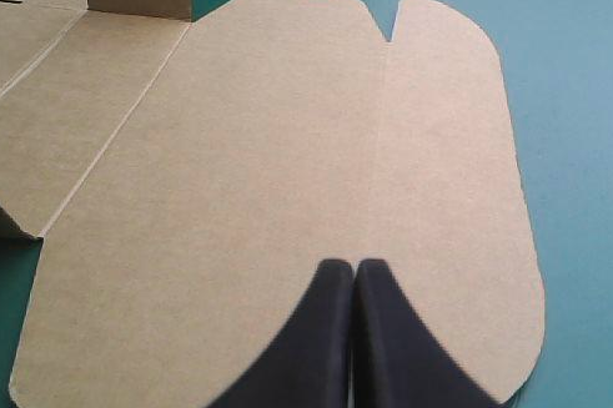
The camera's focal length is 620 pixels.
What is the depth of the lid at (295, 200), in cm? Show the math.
True size ≈ 28.9 cm
Edge pixels: (58, 220), (521, 183)
Size in pixels = √((521 − 58)² + (220 − 183)²) = 464 px
Depth = focal length × true size ÷ size in pixels = 620 × 28.9 ÷ 464 = 38.6 cm
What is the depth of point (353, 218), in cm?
37.4
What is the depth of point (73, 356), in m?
0.29
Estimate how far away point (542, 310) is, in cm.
33.4
